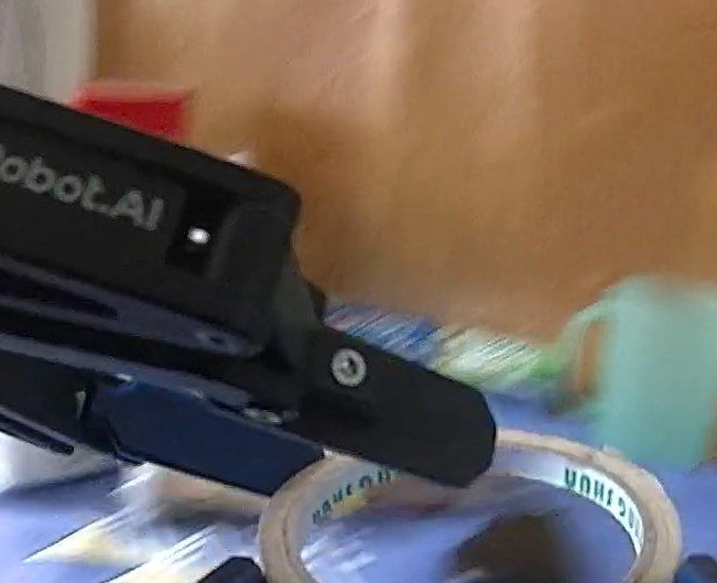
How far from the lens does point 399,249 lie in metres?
0.643

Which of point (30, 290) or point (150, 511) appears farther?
point (150, 511)

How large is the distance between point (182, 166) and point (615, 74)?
50.4 cm

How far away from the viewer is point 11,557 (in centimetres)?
28.9

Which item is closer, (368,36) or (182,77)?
(368,36)

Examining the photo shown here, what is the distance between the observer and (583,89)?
0.552 metres

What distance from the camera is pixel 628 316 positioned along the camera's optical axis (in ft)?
1.491

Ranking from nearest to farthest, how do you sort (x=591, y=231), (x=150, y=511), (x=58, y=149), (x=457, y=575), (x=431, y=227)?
(x=58, y=149), (x=457, y=575), (x=150, y=511), (x=591, y=231), (x=431, y=227)

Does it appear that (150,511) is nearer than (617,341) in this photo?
Yes

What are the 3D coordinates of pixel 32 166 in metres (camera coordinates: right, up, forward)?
(-0.037, 0.015, 0.088)

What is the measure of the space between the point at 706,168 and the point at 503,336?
19.4cm

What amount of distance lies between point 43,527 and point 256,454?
0.172 meters

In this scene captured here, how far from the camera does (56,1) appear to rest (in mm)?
799

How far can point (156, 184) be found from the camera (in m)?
0.094

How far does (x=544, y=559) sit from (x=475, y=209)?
1.159 ft

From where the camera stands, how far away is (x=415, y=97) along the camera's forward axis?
619 millimetres

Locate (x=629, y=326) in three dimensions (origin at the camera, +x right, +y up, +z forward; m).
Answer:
(0.155, -0.019, 0.455)

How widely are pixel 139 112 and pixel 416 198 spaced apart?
0.724 ft

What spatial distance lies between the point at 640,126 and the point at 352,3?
0.818 feet

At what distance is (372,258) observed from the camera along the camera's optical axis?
655mm

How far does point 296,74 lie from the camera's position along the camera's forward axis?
0.669 m

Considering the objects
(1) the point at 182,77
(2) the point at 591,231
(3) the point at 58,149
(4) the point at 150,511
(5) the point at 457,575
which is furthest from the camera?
(1) the point at 182,77

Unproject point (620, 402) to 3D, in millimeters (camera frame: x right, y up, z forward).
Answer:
(154, -64, 464)
